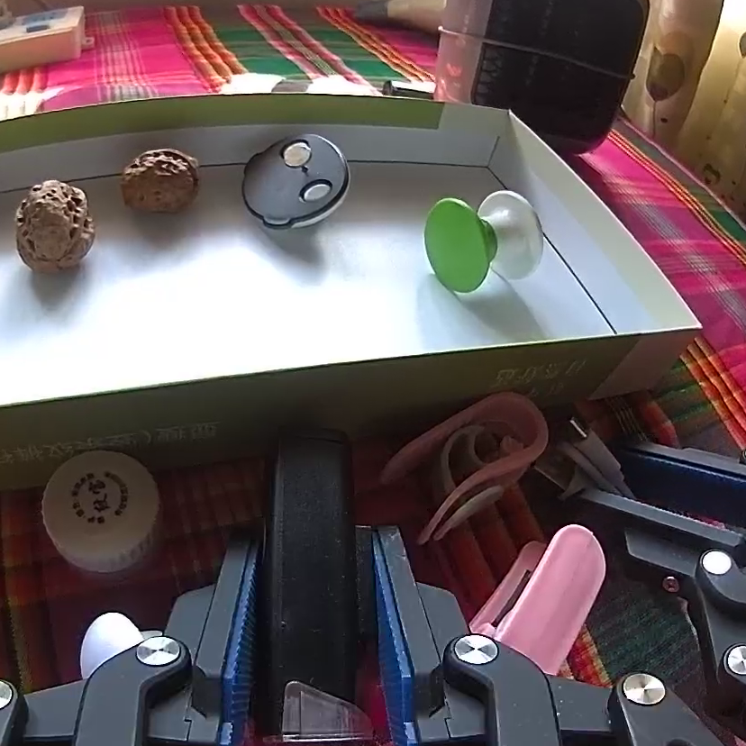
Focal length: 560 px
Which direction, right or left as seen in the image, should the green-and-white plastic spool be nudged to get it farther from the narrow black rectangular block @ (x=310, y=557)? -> right
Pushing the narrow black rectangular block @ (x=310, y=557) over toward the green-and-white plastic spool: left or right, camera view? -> right
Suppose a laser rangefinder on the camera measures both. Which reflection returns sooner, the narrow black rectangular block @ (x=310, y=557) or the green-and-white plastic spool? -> the narrow black rectangular block
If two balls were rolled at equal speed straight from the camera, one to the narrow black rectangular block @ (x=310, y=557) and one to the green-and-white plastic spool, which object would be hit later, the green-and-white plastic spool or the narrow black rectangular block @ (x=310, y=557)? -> the green-and-white plastic spool
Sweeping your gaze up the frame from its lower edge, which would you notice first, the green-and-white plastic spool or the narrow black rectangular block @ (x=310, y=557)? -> the narrow black rectangular block
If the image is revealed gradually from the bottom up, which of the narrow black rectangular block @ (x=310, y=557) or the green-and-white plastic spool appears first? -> the narrow black rectangular block
